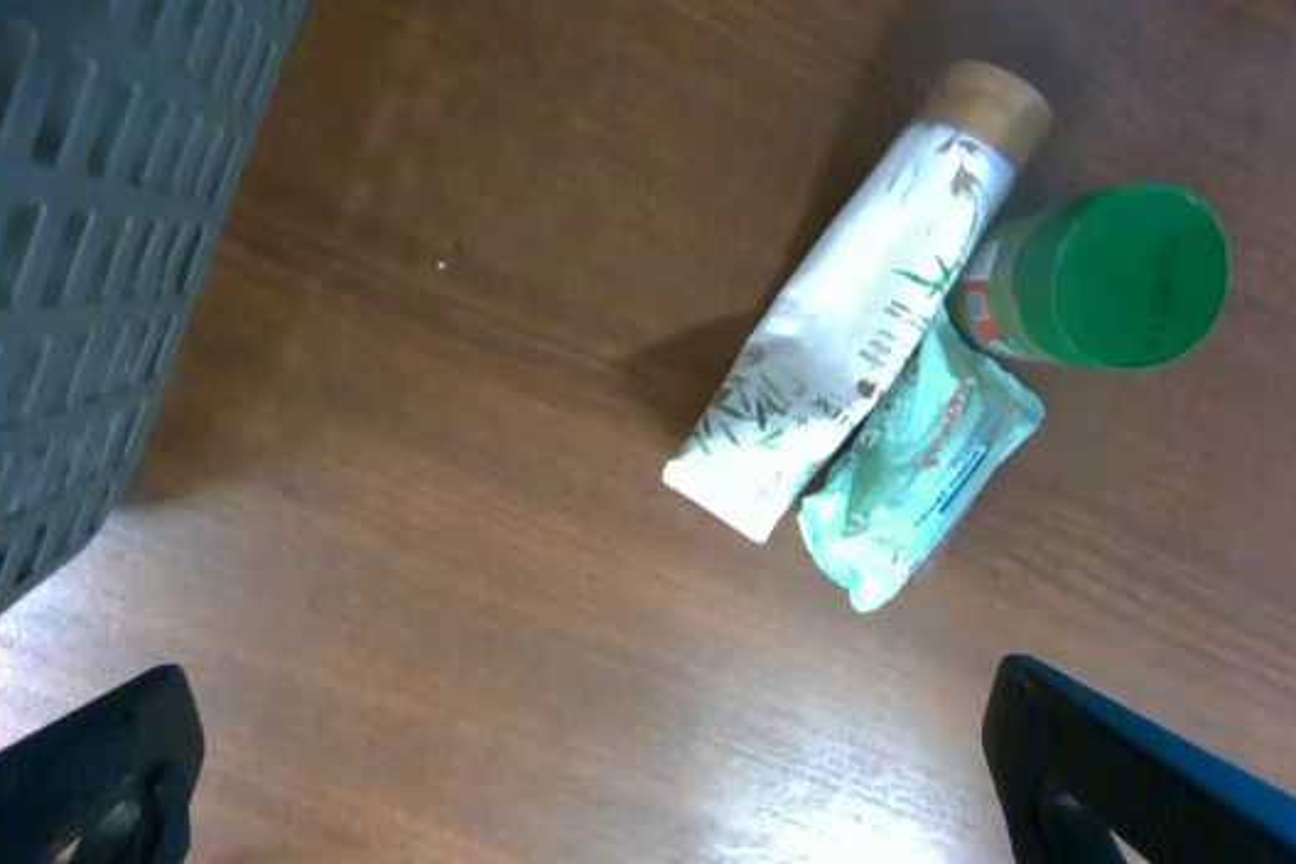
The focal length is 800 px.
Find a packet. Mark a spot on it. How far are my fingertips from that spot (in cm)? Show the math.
Where the fingertips would meet: at (590, 705), depth: about 9.5 cm
Packet: at (958, 413), depth: about 32.4 cm
Forward = object depth - fingertip depth = 32.4 - 9.5 = 22.9 cm
Right of the fingertips: about 14.8 cm
Down from the fingertips: about -3.8 cm
Total distance = sqrt(forward^2 + right^2 + down^2) = sqrt(22.9^2 + 14.8^2 + (-3.8)^2) = 27.5 cm
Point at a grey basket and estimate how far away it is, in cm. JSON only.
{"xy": [38, 106], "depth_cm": 17.6}
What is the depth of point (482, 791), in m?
0.391
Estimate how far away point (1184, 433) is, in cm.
37.5
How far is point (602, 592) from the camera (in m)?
0.378
